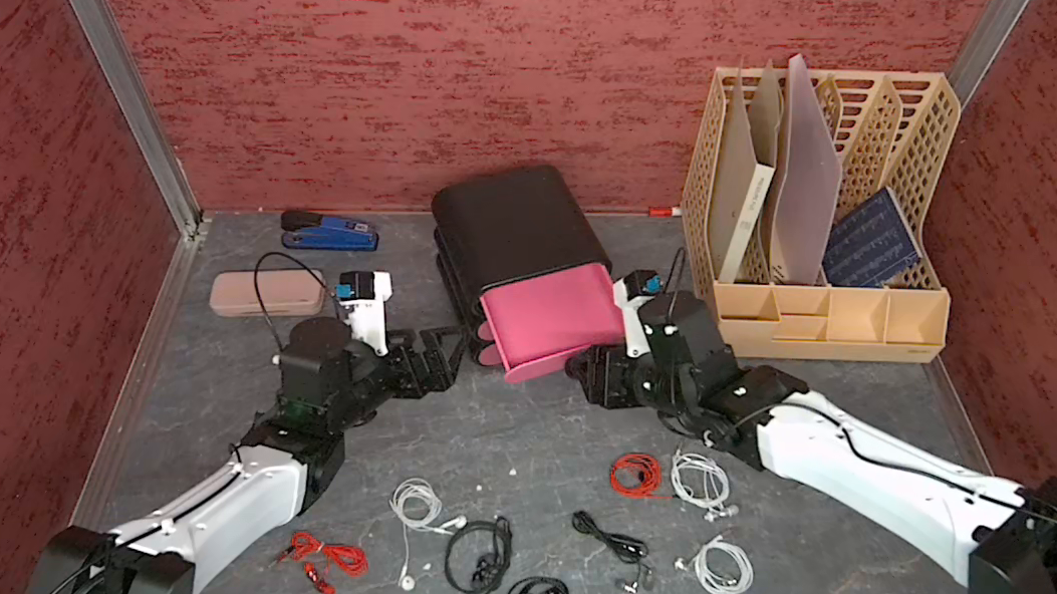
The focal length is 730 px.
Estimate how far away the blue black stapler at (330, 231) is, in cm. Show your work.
Physical size ≈ 15.6 cm
Edges: (280, 227), (379, 235)
Apparent size = sqrt((379 - 280)^2 + (235 - 227)^2) = 99 px
Depth = focal length * physical size / apparent size = 730 * 15.6 / 99 = 115.0 cm
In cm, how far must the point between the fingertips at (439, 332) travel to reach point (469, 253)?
14.9
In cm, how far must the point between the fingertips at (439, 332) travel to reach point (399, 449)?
20.1
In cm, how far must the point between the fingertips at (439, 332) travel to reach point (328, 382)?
20.5
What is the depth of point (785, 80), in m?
1.015
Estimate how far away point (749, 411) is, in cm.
60.5
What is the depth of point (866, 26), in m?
1.001
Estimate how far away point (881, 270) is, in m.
1.011
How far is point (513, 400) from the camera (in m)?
1.012
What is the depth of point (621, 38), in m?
1.006
